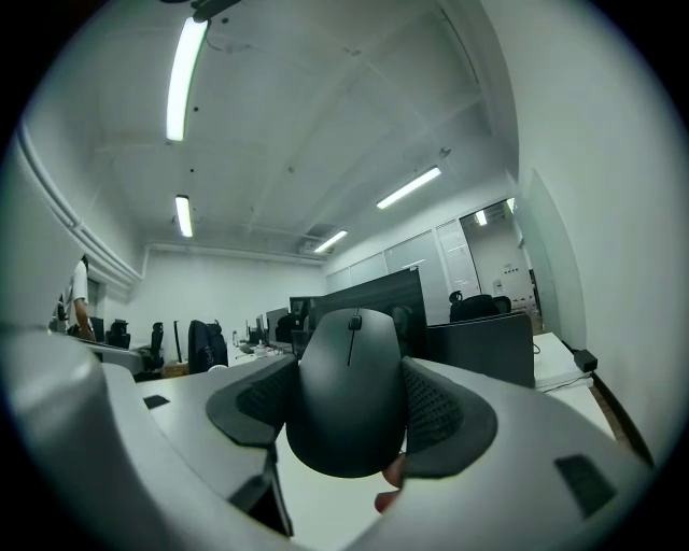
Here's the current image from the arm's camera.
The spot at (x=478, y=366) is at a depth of 0.43 meters.
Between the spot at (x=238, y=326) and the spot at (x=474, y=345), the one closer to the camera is the spot at (x=474, y=345).
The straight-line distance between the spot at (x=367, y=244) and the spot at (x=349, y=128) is 3.02 meters.
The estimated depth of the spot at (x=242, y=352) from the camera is 2.00 meters.
